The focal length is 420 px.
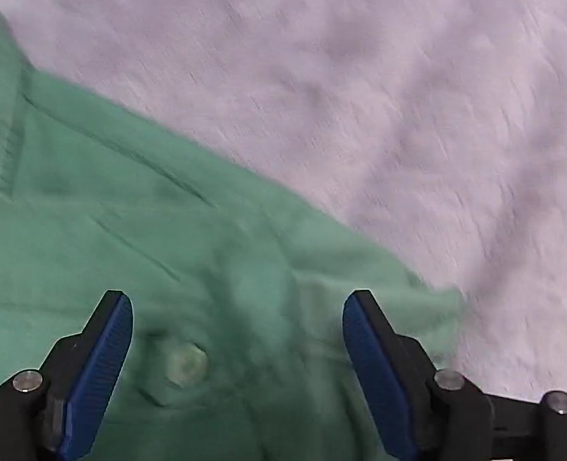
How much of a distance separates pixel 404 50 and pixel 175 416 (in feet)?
0.567

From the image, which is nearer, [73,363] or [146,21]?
[73,363]

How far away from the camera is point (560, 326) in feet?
0.514

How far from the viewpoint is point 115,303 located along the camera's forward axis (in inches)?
4.05

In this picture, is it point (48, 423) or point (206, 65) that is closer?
point (48, 423)

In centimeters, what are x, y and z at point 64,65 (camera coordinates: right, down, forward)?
(-9.7, -7.3, 15.6)

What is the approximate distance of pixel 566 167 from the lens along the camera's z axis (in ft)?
0.549

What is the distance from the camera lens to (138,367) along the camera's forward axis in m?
0.131

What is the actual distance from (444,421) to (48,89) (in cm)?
18.2

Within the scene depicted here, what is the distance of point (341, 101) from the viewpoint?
0.161 m

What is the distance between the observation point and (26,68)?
0.496 feet

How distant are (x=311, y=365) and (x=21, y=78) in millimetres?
167

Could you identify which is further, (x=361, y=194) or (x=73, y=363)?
(x=361, y=194)

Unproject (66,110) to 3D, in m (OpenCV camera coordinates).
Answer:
(-0.089, -0.049, 0.150)

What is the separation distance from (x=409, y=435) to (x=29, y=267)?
0.137m

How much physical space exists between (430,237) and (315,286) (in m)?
0.051

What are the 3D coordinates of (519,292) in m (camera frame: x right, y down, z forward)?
(0.103, 0.028, 0.159)

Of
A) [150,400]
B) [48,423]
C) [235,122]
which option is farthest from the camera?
[235,122]

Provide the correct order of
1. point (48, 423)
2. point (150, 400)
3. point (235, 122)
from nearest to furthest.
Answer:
point (48, 423) < point (150, 400) < point (235, 122)

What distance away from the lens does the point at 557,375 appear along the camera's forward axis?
15.4cm

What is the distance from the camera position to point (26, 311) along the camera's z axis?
0.429 feet

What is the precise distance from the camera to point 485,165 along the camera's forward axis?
0.165 m

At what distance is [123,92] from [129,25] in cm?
3.6
